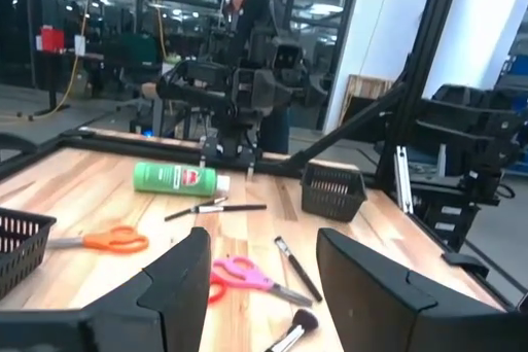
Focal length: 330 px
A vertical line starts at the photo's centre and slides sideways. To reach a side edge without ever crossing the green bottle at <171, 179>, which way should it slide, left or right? Right.
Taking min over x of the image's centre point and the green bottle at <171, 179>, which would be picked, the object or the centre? The object.
